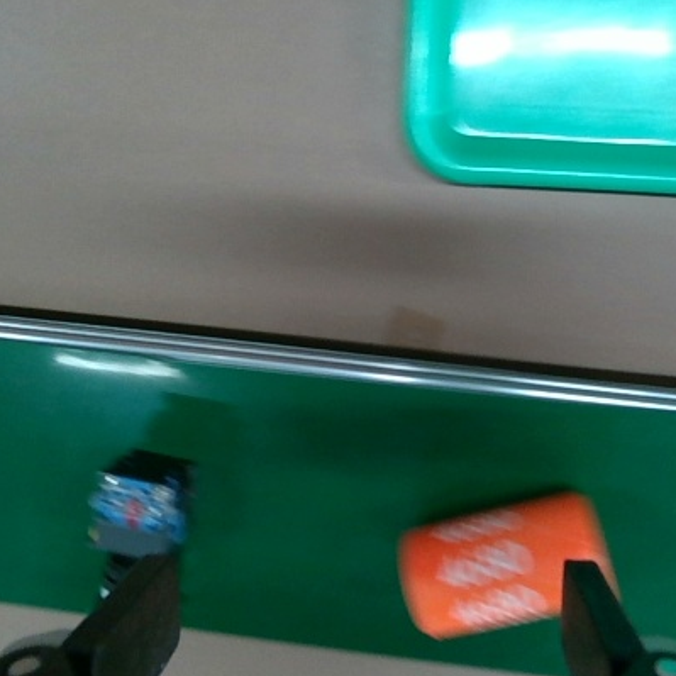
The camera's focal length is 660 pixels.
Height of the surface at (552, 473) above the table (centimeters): 7
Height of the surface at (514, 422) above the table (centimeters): 7
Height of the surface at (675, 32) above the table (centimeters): 0
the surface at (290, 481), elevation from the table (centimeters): 7
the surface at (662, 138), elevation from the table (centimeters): 0
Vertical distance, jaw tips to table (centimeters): 20
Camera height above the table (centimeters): 34
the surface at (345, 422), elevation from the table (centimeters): 7
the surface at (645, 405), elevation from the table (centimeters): 7
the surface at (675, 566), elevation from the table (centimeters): 7
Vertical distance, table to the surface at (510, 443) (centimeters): 7
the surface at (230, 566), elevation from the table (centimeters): 7
